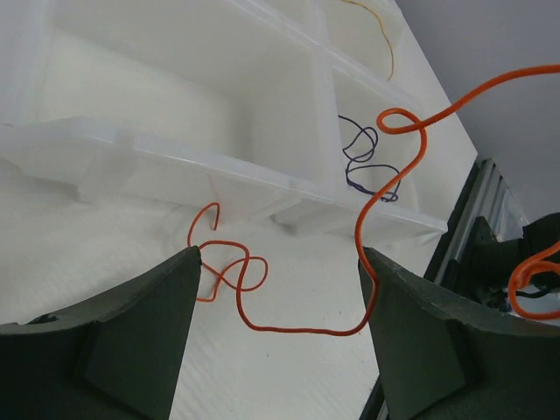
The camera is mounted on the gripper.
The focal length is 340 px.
distance from camera to the metal rail near <490, 219> ... 59.4 cm.
distance from camera to pixel <407, 320> ... 9.4 cm.
distance from camera to pixel <241, 330> ... 23.2 cm.
